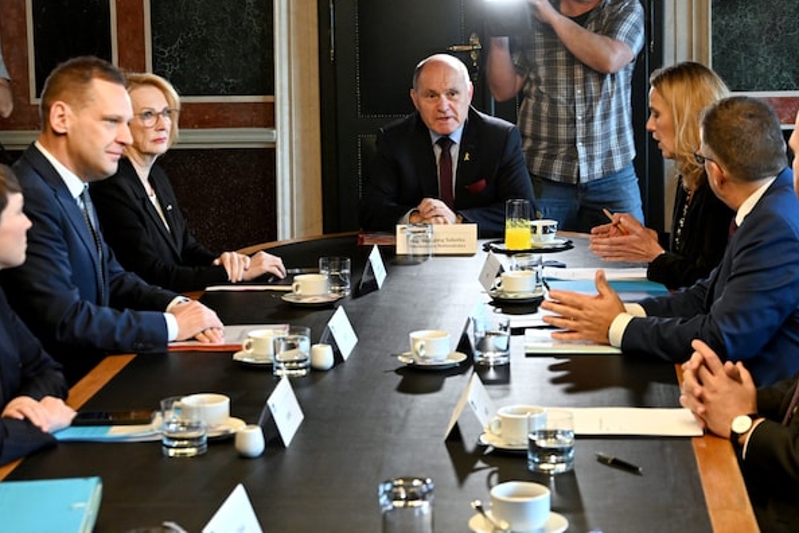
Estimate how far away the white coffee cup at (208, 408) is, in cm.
220.3
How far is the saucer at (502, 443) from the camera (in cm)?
208.8
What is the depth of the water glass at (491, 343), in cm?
269.1
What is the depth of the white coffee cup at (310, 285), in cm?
348.8
